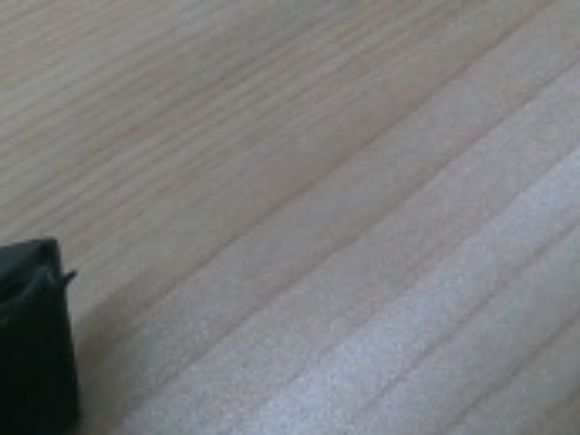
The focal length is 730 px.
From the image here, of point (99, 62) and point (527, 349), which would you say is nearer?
point (527, 349)

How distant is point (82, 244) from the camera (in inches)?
4.34

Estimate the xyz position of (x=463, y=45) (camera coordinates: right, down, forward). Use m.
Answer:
(0.029, -0.029, 0.121)

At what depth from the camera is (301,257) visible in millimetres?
106

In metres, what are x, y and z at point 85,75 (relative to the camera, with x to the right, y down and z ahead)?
(-0.033, -0.023, 0.124)

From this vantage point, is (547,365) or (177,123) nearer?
(547,365)

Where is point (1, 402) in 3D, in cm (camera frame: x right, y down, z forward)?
(-2.8, 1.8, 7.4)

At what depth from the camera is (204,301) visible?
0.105 m

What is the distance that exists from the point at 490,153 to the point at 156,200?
0.052 meters

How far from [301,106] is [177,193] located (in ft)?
0.080

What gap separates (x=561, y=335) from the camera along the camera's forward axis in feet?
0.321

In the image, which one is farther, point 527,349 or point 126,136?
point 126,136

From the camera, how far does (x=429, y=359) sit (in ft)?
0.322

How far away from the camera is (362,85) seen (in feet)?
0.390

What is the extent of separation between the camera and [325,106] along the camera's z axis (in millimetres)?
118

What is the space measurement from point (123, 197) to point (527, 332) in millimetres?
63

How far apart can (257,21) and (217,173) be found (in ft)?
0.099

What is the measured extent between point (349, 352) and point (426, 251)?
0.062ft

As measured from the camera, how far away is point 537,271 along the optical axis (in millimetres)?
102

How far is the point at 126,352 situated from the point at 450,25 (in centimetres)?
7.4

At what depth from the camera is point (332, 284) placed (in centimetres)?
10.4
